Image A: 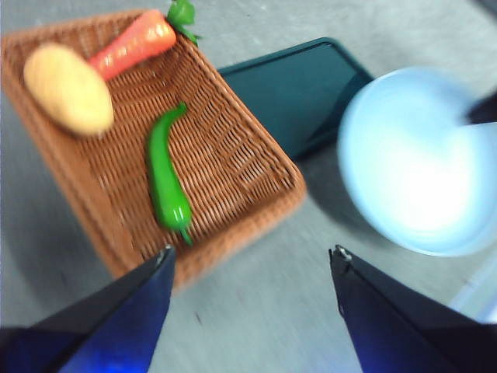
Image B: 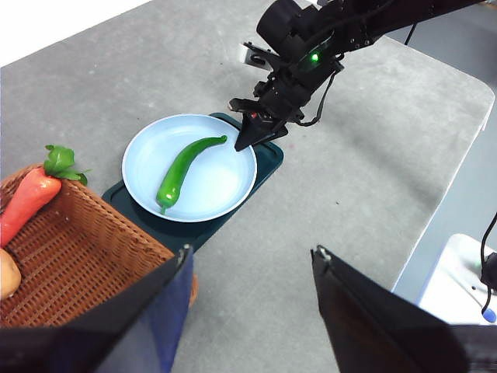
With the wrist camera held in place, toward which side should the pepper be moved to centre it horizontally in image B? right
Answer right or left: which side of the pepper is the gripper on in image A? right
